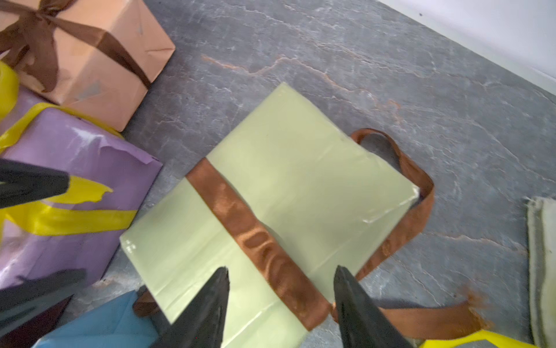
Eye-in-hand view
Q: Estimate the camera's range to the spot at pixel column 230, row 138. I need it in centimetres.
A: I'd say 15.5 cm.
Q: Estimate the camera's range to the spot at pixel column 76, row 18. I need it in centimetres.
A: I'd say 19.3 cm.
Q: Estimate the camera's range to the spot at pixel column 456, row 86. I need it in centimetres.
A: I'd say 21.4 cm.
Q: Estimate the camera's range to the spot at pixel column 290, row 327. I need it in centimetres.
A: I'd say 12.2 cm.
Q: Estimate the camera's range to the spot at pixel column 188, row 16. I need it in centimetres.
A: I'd say 27.1 cm.
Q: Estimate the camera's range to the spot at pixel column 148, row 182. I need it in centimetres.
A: I'd say 20.4 cm.
